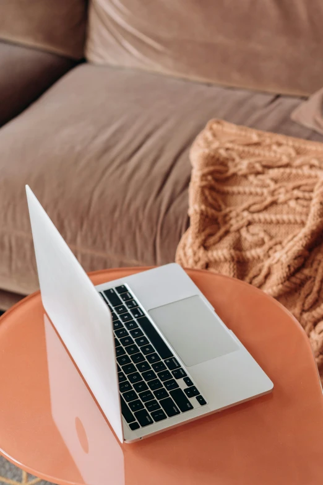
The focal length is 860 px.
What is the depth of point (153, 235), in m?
1.431
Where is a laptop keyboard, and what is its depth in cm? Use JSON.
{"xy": [146, 365], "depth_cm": 104.0}
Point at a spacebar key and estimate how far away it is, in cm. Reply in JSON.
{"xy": [155, 337], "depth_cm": 108.0}
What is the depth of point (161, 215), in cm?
142.9
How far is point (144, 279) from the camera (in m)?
1.185
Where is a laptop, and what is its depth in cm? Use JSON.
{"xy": [143, 340], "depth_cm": 107.5}
